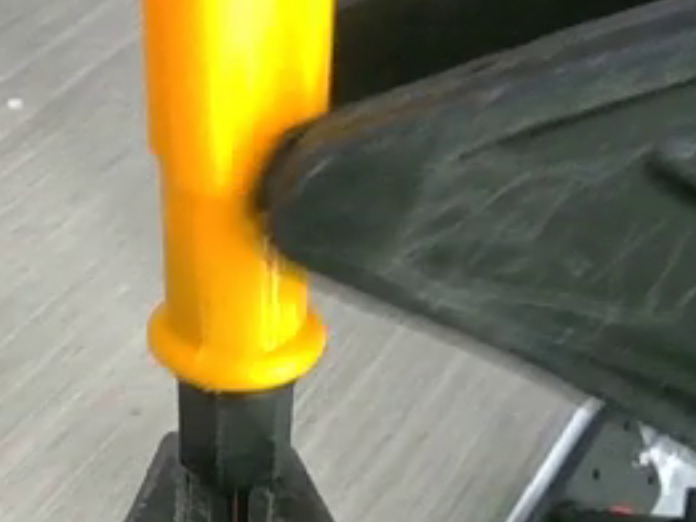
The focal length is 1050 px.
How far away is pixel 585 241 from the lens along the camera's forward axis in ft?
0.33

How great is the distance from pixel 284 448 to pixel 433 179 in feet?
0.13

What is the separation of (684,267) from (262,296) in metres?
0.04

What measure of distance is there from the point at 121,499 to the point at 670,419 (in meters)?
0.28

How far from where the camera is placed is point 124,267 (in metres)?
0.37

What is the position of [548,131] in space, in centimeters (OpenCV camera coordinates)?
(1.7, -1.1, 9.3)

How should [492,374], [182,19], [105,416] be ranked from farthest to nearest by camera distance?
[492,374]
[105,416]
[182,19]

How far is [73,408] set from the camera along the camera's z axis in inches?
13.55

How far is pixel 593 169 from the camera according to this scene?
0.314ft

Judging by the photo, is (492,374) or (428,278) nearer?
(428,278)

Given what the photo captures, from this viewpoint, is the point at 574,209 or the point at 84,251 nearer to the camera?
the point at 574,209

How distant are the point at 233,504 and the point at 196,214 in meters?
0.03

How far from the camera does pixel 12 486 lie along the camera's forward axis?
324 mm

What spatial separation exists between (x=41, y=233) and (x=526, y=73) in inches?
10.90

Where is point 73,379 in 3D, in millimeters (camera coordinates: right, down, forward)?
(-93, 40, 346)

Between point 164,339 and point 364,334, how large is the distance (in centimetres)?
34.4

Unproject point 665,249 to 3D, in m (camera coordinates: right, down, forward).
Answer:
(0.029, -0.001, 0.101)

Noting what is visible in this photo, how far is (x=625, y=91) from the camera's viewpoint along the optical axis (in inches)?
3.63

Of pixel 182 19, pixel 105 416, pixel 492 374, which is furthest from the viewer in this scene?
pixel 492 374

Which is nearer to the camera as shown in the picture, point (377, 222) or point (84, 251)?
point (377, 222)

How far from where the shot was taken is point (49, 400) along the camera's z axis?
0.34m

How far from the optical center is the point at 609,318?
10.4cm

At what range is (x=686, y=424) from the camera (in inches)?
4.15
